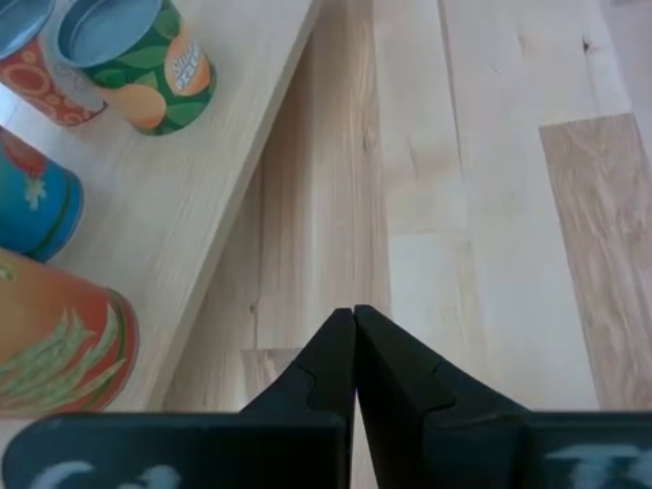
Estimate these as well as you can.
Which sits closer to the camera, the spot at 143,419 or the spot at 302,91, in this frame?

spot at 143,419

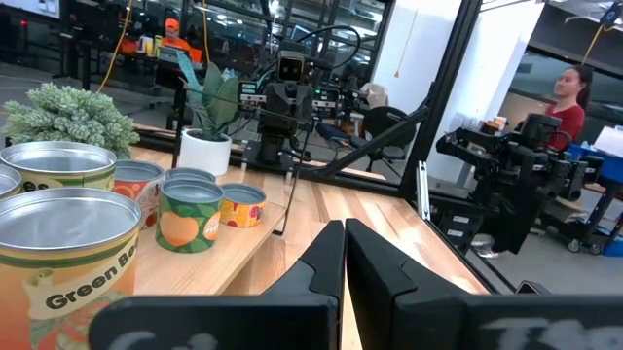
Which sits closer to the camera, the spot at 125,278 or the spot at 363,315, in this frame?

spot at 363,315

